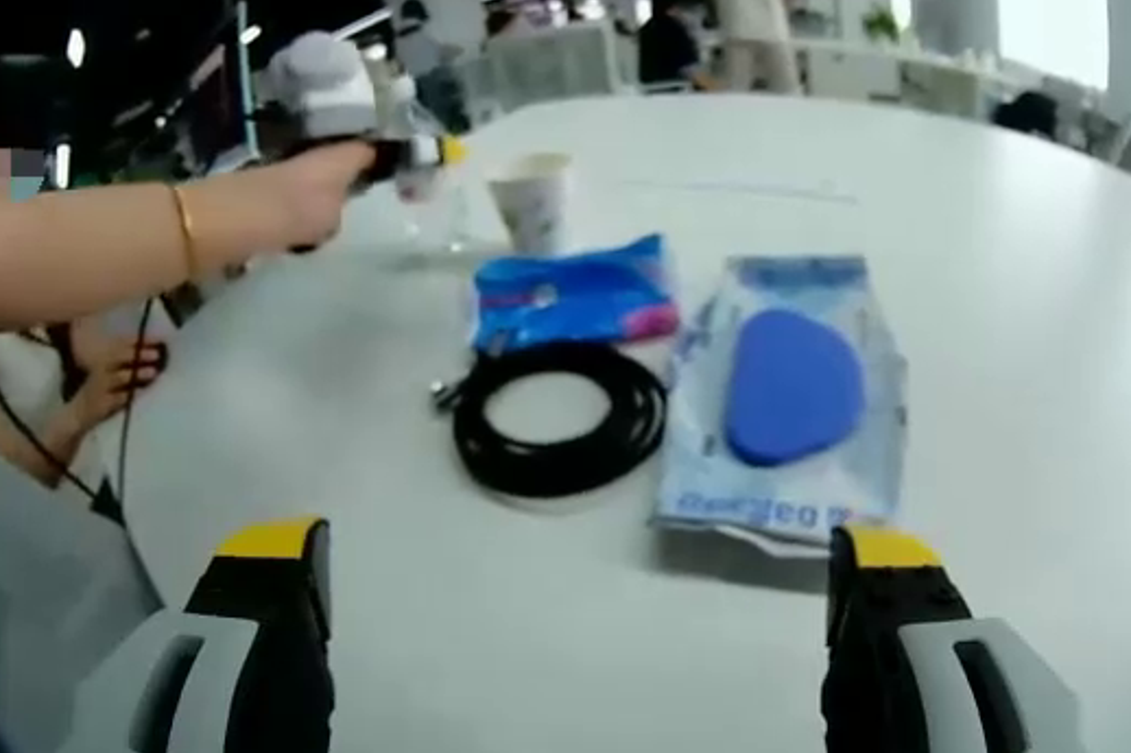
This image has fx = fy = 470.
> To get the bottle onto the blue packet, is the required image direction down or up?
down
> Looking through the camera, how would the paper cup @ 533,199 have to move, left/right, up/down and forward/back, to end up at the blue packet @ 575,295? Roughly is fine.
3 centimetres to the right, 8 centimetres down, 3 centimetres back
